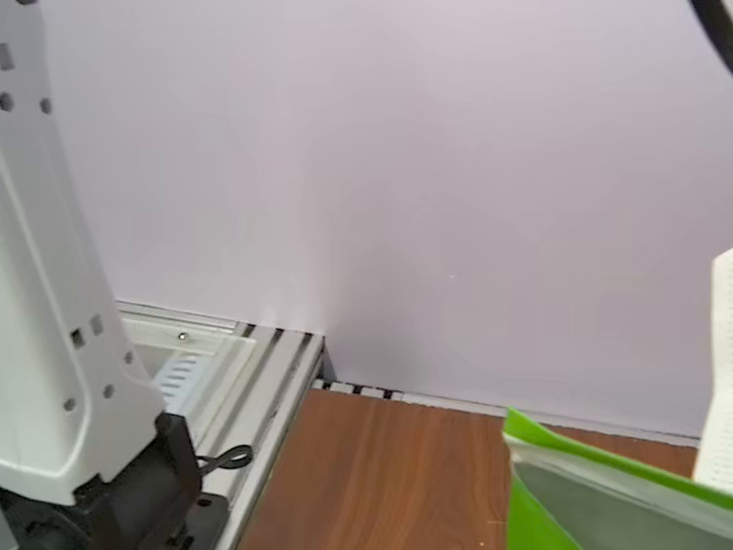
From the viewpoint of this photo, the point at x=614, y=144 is 50.6 centimeters away.
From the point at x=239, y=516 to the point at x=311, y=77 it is 32.6 centimeters.
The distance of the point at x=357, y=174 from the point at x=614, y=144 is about 21.2 centimeters.
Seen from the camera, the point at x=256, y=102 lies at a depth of 56.6 centimeters.
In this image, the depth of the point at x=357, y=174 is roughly 56.9 centimeters.
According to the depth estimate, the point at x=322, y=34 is 52.5 centimeters from the camera.
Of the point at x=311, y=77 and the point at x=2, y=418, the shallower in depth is the point at x=2, y=418.
